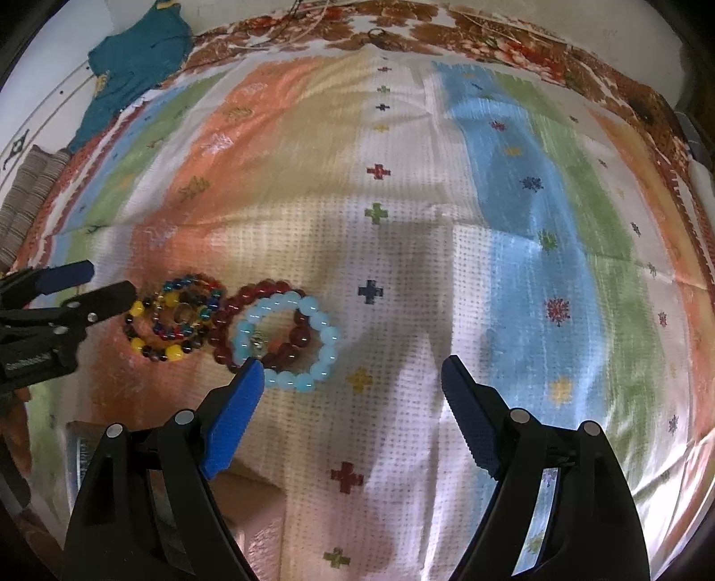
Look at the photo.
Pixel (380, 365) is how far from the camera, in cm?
Maybe 16 centimeters.
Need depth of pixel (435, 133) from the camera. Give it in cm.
24 centimeters.
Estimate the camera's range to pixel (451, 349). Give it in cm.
It's roughly 16 centimeters from the lens.
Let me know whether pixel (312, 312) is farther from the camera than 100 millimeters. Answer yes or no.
yes
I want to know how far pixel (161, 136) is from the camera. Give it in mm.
Pixel (161, 136) sits about 285 millimeters away.
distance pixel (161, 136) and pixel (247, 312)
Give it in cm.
35 centimeters or so.
